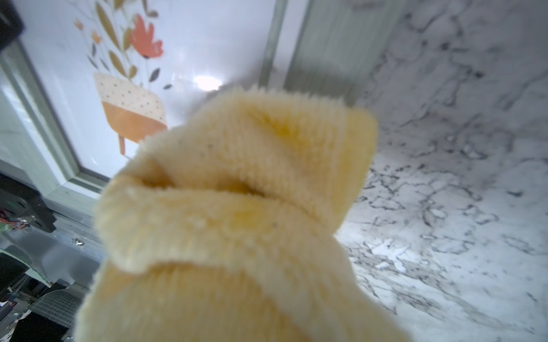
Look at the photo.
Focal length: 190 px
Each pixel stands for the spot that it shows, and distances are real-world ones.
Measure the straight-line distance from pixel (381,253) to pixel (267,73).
10.7 cm

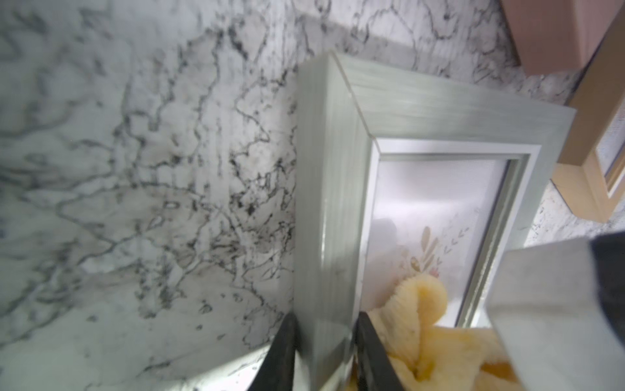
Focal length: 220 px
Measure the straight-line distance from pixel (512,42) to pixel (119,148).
15.0 cm

